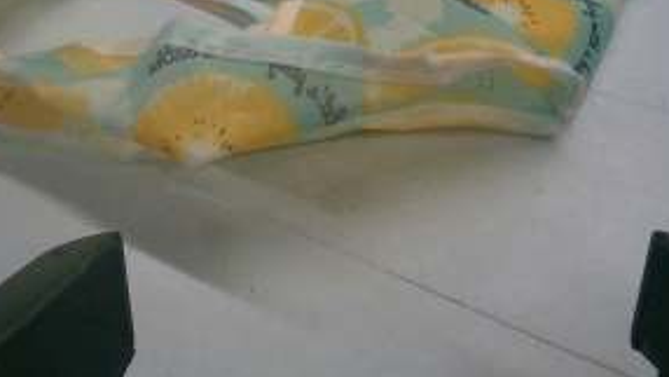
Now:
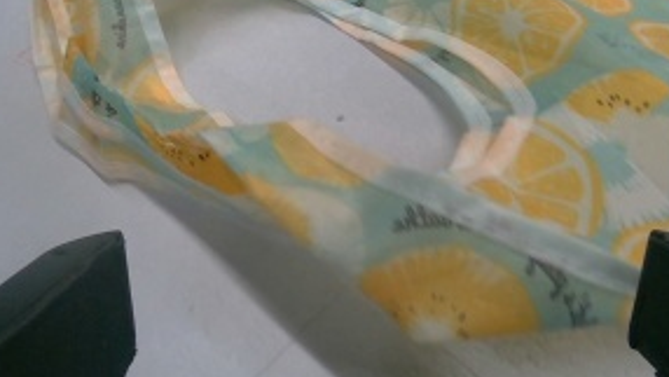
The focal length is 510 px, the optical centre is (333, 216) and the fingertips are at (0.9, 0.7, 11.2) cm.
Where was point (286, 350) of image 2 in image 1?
[127, 258]
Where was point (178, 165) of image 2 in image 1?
out of view
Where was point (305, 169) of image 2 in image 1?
[88, 68]
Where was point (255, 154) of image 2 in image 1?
[39, 66]
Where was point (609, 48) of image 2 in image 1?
out of view
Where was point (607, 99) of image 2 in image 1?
out of view
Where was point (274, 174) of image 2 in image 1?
[58, 77]
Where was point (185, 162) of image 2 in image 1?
out of view
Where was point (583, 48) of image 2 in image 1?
out of view
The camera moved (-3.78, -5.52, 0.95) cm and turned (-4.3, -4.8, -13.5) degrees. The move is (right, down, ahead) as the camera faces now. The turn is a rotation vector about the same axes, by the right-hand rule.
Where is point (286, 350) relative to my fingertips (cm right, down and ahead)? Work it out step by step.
Match in image 1: (127, 258)
Lens distortion: small
Corrected for the turn = (127, 258) rotated by (4.3, 4.8, 13.5) degrees = (175, 176)
Shift in y = 176 − 350 = -174 px
Pixels from centre = 176 − 216 = -40 px
Depth = (focal length × move down − pixels from centre × move ahead) / shift = (510 × (-5.52) − (-40) × 0.95) / (-174) = (-2815.2 − (-38)) / (-174) = -2777.2 / (-174) = 16.0 cm
Right of the camera = (x − centre x) × depth / focal length = (286 − 333) × 16.0 / 510 = -1.5 cm
Down from the camera = (y − centre y) × depth / focal length = (350 − 216) × 16.0 / 510 = 4.2 cm
Offset = (right, down, depth) − fingertips = (-1.5, 4.2, 16.0) − (0.9, 0.7, 11.2) = (-2.4, 3.5, 4.8) cm
If I closed now, would that point be between the fingertips? no
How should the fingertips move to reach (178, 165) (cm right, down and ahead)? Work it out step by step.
Match in image 1: out of view, so can't triangulate
Depth ≈ 16.4 cm
Right of the camera = (x − centre x) × depth / focal length = (178 − 333) × 16.4 / 510 = -5.0 cm
Down from the camera = (y − centre y) × depth / focal length = (165 − 216) × 16.4 / 510 = -1.6 cm
Offset = (right, down, depth) − fingertips = (-5.0, -1.6, 16.4) − (0.9, 0.7, 11.2) = (-5.9, -2.3, 5.2) cm
If I closed now, would that point be between the fingertips? no
